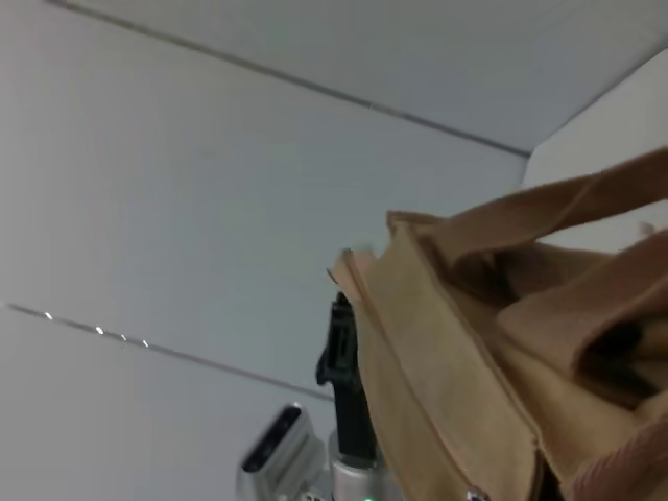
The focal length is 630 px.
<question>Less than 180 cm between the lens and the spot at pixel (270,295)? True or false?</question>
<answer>true</answer>
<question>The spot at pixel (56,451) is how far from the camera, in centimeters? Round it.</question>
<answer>about 80 cm</answer>
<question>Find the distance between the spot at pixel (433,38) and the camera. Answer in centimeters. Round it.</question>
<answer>about 76 cm</answer>
